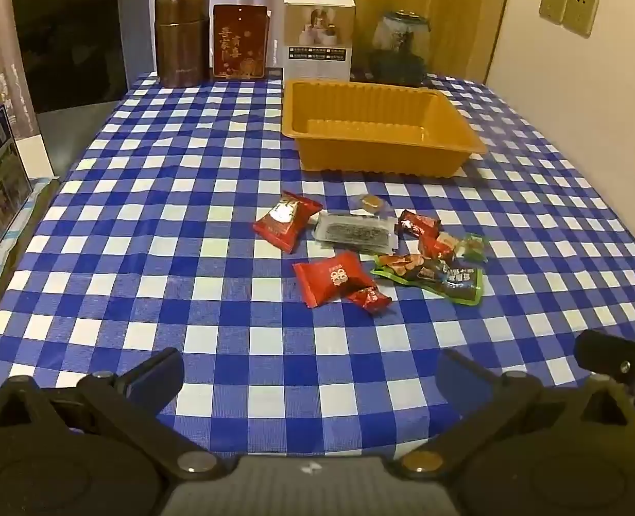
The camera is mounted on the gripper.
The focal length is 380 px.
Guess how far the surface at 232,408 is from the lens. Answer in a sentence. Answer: From the lens, the surface at 232,408 is about 27.3 cm away.
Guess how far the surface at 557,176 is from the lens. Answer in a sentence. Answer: From the lens, the surface at 557,176 is about 58.1 cm away.
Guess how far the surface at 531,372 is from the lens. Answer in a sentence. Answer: From the lens, the surface at 531,372 is about 30.9 cm away.
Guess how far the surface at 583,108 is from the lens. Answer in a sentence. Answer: From the lens, the surface at 583,108 is about 57.2 cm away.
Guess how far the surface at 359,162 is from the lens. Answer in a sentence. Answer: From the lens, the surface at 359,162 is about 50.3 cm away.
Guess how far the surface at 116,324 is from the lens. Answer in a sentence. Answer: From the lens, the surface at 116,324 is about 31.0 cm away.
